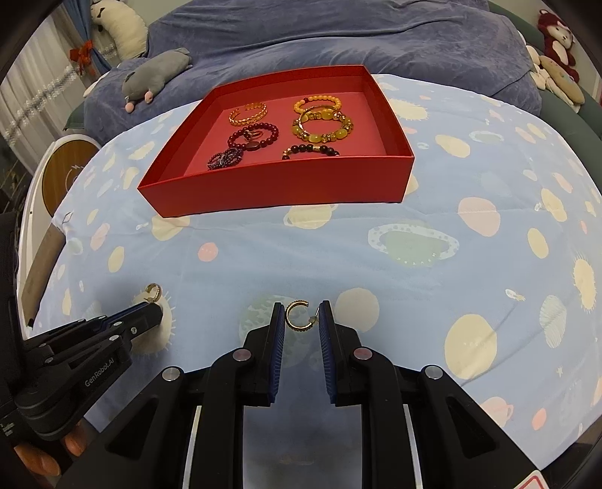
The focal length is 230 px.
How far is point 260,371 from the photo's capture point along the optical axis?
0.071 m

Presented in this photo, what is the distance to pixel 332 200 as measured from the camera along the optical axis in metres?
0.187

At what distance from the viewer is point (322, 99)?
11.35 inches

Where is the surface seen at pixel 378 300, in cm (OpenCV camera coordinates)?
(5.0, 3.1, 14.7)

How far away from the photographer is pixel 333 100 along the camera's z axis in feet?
0.919

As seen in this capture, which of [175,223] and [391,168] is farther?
[175,223]

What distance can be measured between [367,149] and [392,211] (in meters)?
0.085

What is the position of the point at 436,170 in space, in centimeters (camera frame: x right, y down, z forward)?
(13.3, -8.2, 19.4)

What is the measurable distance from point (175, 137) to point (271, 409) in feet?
0.949

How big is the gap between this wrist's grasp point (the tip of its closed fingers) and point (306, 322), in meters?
0.022

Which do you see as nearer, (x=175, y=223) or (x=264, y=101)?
(x=175, y=223)

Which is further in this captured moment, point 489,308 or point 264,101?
point 264,101

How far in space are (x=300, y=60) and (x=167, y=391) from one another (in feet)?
2.982

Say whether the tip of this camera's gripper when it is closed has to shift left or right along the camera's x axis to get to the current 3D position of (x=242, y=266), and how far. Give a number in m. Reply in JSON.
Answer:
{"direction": "left", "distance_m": 0.047}

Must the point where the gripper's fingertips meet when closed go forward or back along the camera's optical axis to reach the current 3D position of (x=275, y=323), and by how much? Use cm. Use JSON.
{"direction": "back", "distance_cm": 3.2}

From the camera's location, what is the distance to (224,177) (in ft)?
0.547

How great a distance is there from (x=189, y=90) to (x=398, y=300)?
3.365 feet

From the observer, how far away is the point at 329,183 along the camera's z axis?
16.9cm

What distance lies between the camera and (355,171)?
0.156m

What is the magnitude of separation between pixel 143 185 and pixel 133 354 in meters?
0.159

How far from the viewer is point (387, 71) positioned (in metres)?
0.586

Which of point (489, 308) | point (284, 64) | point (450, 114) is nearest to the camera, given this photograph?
point (489, 308)

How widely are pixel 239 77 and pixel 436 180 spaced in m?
0.827

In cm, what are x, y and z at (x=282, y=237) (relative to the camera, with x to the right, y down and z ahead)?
(-1.6, -1.3, 18.3)

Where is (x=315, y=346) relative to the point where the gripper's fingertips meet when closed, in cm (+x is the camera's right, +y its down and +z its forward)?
(0.7, 2.3, 1.1)

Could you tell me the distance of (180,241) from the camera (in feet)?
0.656

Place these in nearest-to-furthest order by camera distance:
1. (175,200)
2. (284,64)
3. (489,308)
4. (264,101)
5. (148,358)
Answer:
(489,308) → (148,358) → (175,200) → (264,101) → (284,64)
